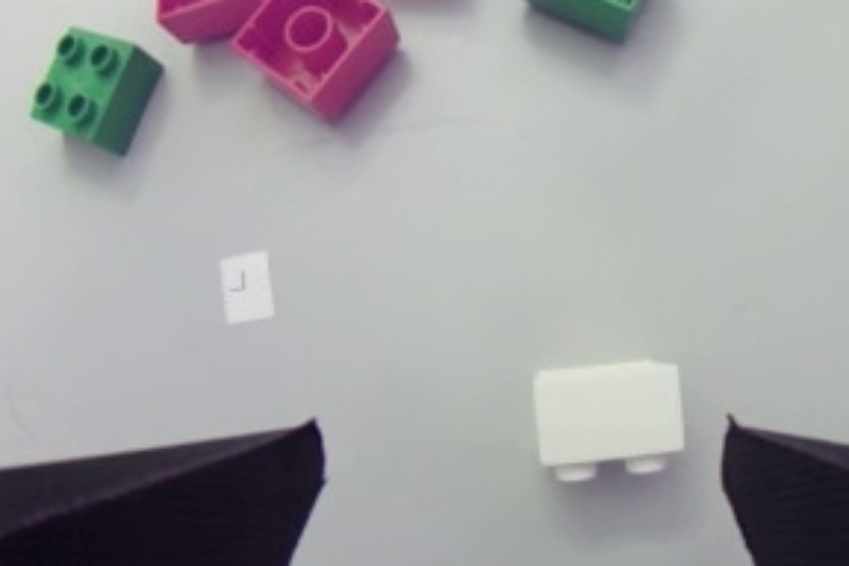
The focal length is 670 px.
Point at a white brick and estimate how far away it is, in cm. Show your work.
Pixel: (602, 414)
Edge pixels: (538, 427), (682, 414)
Span in pixels = √((682 - 538)² + (427 - 414)²) = 145 px
Actual span ≈ 3.1 cm
Distance = focal length × actual span / span in pixels = 670 × 3.1 / 145 = 14.3 cm
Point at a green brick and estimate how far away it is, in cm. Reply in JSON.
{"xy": [95, 89], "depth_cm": 16.2}
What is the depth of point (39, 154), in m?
0.18
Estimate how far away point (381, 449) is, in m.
0.17
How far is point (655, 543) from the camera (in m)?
0.17
